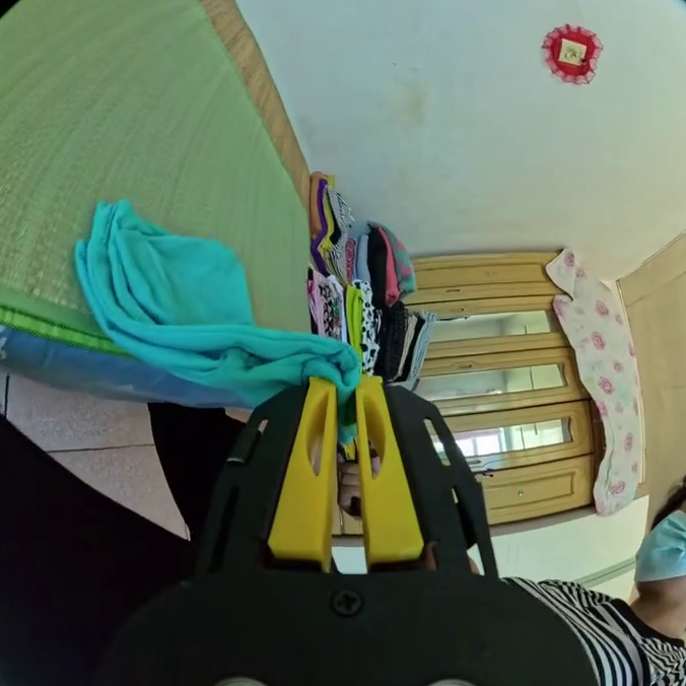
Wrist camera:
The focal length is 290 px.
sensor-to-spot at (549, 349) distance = 8.0 feet
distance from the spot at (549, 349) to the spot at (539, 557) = 6.8 feet
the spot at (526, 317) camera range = 8.5 feet
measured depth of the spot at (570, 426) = 7.2 feet
